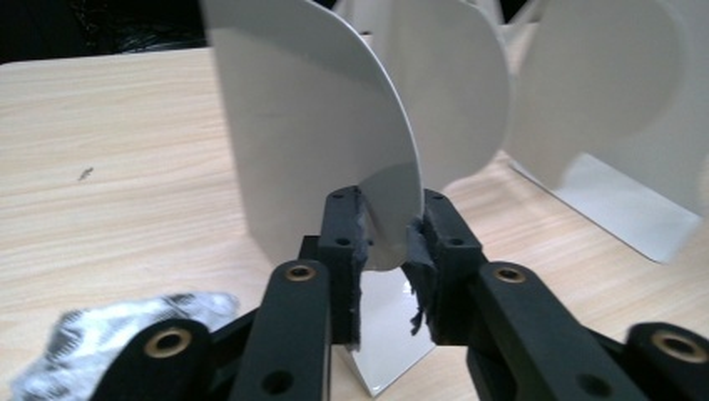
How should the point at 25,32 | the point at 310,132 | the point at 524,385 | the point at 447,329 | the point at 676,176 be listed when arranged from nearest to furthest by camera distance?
the point at 524,385 < the point at 447,329 < the point at 310,132 < the point at 676,176 < the point at 25,32

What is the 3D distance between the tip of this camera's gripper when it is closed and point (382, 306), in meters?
0.125

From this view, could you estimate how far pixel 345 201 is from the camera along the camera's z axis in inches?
4.08

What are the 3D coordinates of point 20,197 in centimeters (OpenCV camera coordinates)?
(-24.2, -0.2, 26.1)

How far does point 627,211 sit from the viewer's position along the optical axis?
0.997 feet

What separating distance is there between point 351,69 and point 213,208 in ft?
0.685

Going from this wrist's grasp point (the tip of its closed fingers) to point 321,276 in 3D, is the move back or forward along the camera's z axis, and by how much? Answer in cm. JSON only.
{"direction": "back", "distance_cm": 4.2}

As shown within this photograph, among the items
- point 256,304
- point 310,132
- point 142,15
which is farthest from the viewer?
point 142,15

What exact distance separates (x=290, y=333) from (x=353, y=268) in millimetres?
25

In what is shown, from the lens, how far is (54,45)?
4.283ft

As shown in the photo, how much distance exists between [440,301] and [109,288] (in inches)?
8.61

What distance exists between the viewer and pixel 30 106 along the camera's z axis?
340mm

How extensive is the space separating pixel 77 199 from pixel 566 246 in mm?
364

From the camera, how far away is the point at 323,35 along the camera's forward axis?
0.094m

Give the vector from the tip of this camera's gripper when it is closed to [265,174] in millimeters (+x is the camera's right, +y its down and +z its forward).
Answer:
(-57, -21, 78)

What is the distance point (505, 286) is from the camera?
68 millimetres

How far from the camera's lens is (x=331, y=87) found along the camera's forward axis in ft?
0.337

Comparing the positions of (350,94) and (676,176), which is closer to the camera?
(350,94)

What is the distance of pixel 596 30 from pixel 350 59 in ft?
0.811

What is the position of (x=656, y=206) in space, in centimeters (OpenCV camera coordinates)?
(26.1, 0.5, 31.1)

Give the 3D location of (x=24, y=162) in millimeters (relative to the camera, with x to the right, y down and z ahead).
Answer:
(-263, -30, 287)

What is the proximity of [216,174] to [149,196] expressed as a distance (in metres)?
0.051

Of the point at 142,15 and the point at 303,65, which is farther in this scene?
the point at 142,15

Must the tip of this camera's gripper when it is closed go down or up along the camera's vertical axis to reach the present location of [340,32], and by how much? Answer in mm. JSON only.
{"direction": "up", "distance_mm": 49}

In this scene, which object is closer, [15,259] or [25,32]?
[15,259]

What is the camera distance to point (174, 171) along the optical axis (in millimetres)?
294

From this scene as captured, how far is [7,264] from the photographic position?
224mm
